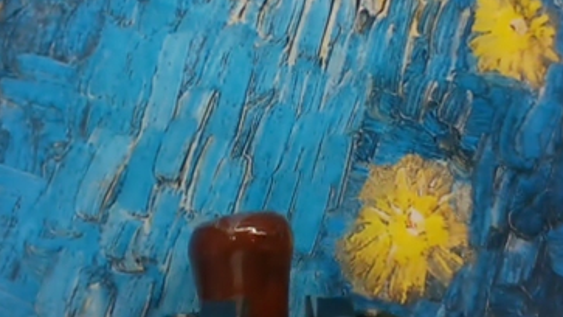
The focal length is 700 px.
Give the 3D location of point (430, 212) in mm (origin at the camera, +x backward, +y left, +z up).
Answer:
(-322, -68, -24)

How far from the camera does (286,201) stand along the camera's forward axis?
319 mm

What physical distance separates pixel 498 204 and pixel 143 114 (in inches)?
6.58

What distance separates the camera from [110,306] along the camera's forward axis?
0.32 metres

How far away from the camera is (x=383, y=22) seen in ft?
1.05

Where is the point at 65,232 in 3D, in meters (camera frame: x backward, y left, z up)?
(-0.315, 0.095, -0.032)

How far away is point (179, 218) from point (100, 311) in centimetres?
5.3

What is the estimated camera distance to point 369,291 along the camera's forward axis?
321 mm

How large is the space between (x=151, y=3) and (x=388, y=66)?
11.2cm

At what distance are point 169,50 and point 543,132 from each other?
0.575 ft

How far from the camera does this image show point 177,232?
317 mm

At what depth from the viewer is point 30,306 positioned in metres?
0.32

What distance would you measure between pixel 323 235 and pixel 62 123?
12.7 cm

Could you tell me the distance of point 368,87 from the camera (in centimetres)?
32.0

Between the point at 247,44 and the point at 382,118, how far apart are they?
0.232 ft

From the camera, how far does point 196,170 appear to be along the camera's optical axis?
0.32 m

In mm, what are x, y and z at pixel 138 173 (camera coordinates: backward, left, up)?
(-316, 64, -6)

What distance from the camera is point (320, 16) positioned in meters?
0.32
